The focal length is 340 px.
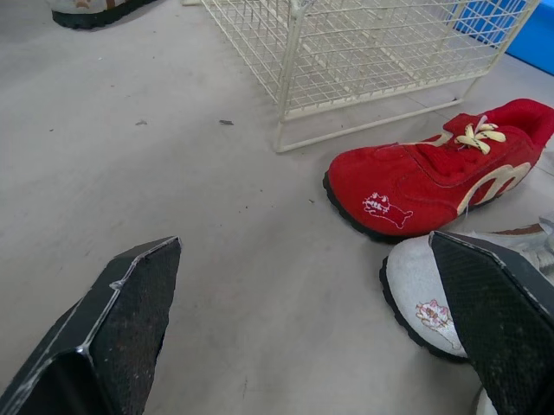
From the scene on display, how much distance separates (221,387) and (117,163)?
0.507 feet

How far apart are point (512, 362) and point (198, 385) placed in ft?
0.432

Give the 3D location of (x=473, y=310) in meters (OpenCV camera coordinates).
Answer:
(0.046, 0.024, 0.079)

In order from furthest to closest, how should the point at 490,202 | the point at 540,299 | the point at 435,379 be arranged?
the point at 490,202 > the point at 435,379 > the point at 540,299

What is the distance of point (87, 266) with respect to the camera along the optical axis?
18.0cm

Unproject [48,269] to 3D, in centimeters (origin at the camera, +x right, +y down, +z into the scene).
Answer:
(-12.1, 3.2, 17.6)

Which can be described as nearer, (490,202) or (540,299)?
(540,299)

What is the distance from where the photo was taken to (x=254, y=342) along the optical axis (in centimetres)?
16.9

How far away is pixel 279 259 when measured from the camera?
198 mm

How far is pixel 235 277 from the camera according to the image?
18.8 centimetres

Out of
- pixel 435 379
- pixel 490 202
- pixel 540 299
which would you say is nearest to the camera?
pixel 540 299

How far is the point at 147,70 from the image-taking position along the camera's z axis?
0.941ft

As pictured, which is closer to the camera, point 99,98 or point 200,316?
point 200,316

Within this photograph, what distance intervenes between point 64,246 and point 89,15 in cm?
25.2

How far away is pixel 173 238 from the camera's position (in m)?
0.097

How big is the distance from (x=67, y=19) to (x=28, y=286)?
267 millimetres

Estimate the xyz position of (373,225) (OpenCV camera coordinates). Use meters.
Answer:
(0.061, 0.010, 0.214)

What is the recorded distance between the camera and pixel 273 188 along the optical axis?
229mm

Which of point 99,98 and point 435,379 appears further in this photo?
point 99,98

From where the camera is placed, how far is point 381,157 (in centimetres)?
21.7

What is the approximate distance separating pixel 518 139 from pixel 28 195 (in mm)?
312

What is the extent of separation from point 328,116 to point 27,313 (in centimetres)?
23.9

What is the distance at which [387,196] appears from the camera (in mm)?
210
